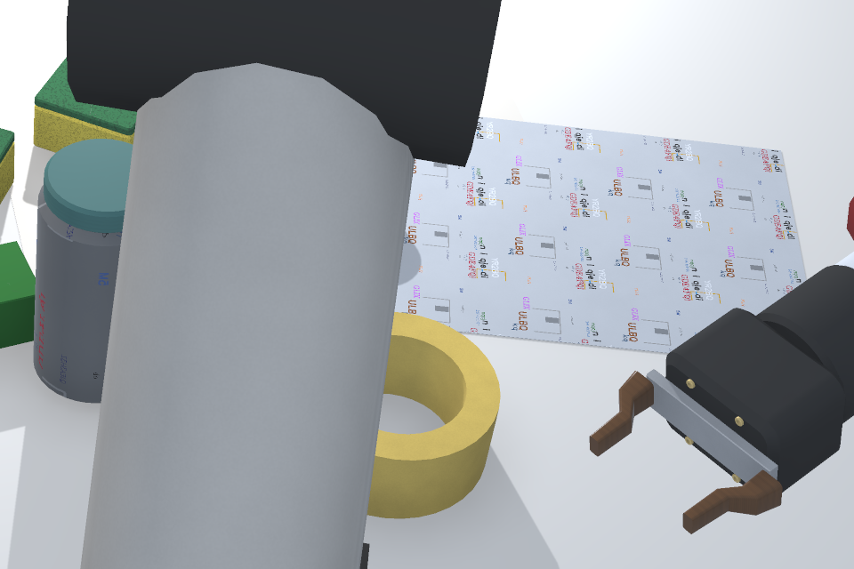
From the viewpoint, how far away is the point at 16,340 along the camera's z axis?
48.64 inches

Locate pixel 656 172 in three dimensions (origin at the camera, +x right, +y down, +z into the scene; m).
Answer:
(0.153, -0.074, 1.438)

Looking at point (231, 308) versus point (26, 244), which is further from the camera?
point (26, 244)

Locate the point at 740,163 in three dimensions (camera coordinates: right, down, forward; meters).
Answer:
(0.212, -0.082, 1.459)

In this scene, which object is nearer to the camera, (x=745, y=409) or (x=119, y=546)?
(x=119, y=546)

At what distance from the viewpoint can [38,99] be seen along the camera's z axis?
1339mm

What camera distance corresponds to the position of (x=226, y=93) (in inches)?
22.14

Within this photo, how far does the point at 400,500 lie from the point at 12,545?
0.21 metres

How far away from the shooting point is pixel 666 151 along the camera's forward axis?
57.33 inches

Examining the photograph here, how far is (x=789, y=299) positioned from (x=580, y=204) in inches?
12.38

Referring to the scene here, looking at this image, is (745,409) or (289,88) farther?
(745,409)

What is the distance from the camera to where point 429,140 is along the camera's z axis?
0.58 metres

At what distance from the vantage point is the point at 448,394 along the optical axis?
1.23m

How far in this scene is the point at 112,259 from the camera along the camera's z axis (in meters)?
1.13

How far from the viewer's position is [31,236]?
130.6 cm

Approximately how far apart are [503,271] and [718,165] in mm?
198

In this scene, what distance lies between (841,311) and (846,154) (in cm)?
41.5

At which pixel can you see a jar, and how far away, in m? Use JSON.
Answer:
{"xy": [78, 264], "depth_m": 1.136}
